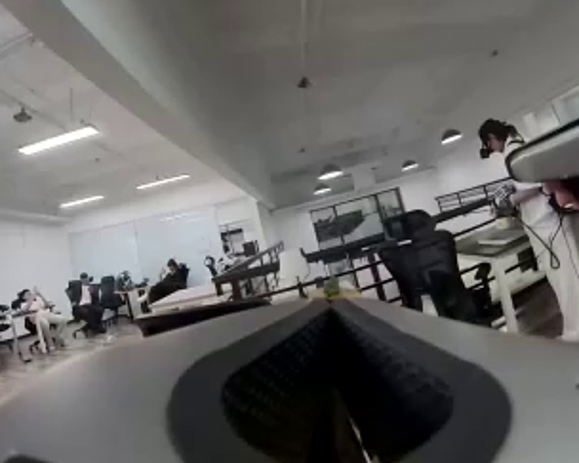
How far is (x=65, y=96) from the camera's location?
120.65 inches

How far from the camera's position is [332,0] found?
2.404 meters

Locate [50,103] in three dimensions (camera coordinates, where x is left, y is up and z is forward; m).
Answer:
(3.369, 1.552, 3.106)

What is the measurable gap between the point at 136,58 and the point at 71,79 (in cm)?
256.8

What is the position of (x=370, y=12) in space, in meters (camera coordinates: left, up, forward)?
(-0.953, 2.562, 2.663)

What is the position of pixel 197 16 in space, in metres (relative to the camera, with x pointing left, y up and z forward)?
(0.992, 2.111, 2.308)

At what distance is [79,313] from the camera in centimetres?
539.0

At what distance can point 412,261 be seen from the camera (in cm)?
169.4

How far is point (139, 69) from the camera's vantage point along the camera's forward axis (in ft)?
4.362

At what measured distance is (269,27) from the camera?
2716 millimetres

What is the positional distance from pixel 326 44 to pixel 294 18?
0.752 m

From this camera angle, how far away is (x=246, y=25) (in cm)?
262.6

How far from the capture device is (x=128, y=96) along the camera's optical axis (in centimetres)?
144.4

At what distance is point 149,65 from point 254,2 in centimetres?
162.2

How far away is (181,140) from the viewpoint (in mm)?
2314
